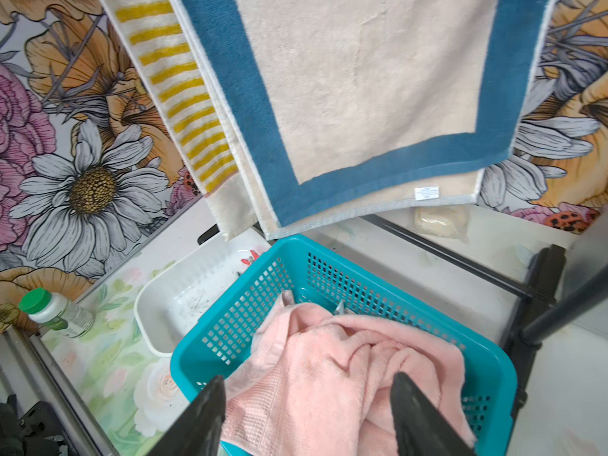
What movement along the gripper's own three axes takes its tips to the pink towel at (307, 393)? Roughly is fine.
1 mm left; 206 mm down; 135 mm forward

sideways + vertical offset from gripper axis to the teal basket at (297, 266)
21 mm left; 157 mm down

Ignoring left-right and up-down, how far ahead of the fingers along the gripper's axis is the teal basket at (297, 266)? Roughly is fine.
321 mm

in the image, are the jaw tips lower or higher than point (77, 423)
higher

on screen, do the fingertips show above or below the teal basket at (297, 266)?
below

